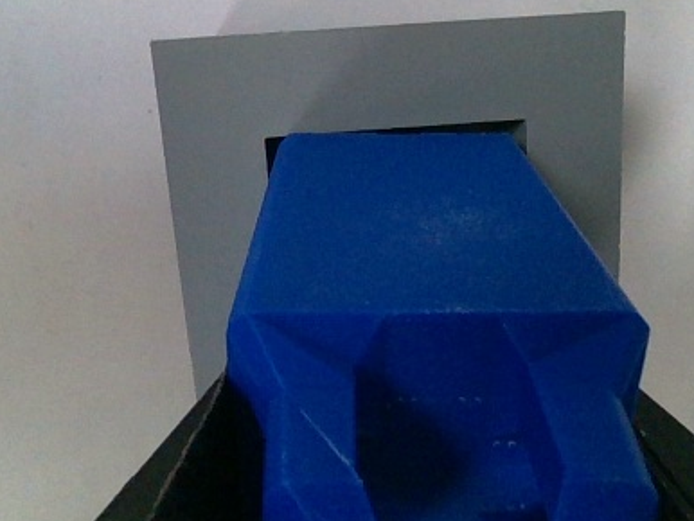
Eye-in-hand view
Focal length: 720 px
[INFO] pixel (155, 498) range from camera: 70 mm
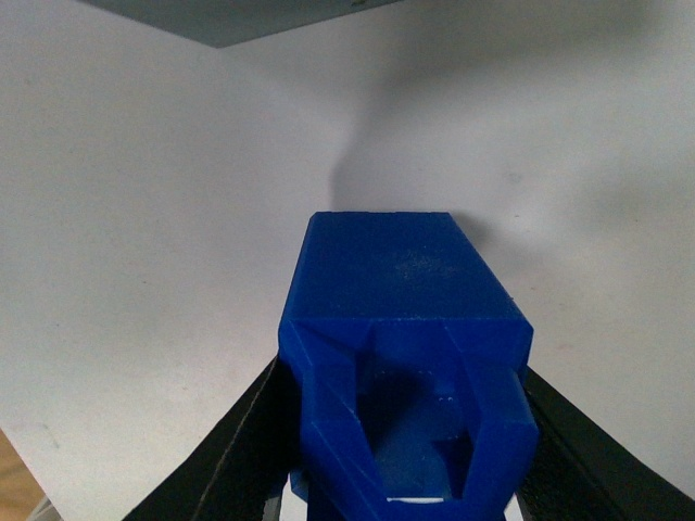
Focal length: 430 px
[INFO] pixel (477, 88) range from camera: 138 mm
